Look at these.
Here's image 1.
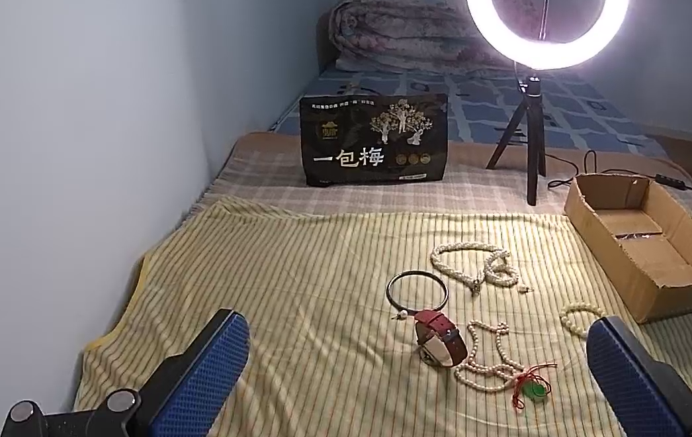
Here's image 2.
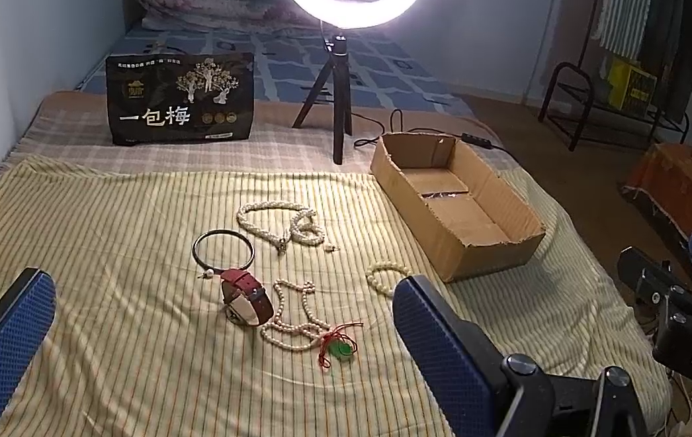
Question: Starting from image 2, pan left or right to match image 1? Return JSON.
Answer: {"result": "left"}

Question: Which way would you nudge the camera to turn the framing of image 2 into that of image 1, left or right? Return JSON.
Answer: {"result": "left"}

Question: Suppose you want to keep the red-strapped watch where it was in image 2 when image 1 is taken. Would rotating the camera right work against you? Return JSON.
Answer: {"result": "no"}

